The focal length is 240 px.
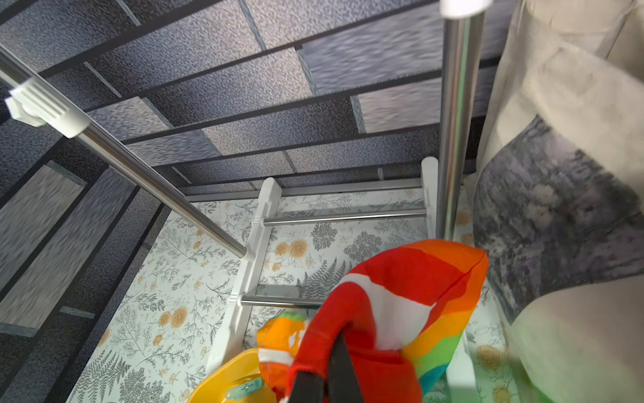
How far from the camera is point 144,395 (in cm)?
46.3

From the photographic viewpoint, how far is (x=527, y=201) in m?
0.270

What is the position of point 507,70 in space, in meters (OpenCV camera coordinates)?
(0.210, -0.139, 0.274)

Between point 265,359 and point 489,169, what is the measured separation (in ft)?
1.218

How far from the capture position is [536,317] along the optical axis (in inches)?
9.16

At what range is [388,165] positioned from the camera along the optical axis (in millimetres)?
542

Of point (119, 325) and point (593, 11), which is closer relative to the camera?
point (593, 11)

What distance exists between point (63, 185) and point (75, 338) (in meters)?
0.326

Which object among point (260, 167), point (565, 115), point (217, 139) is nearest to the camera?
point (565, 115)

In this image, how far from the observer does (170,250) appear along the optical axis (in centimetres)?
65.1

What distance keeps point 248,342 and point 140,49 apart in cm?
52.2

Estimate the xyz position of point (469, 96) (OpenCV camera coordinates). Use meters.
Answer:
(0.109, -0.072, 0.178)

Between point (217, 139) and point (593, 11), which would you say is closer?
point (593, 11)

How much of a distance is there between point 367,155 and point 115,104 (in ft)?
1.848

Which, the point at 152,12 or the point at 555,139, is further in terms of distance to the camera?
the point at 152,12

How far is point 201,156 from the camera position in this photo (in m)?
0.628

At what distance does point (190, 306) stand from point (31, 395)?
337 millimetres

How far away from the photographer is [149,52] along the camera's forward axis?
42.2 cm

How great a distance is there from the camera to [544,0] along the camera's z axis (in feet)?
0.720

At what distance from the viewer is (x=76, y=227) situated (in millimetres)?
568

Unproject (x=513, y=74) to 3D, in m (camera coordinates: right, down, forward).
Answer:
(0.204, -0.126, 0.257)

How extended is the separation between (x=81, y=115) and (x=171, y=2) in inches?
8.53

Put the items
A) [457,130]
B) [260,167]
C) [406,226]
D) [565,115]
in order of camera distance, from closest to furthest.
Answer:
[457,130] < [565,115] < [406,226] < [260,167]
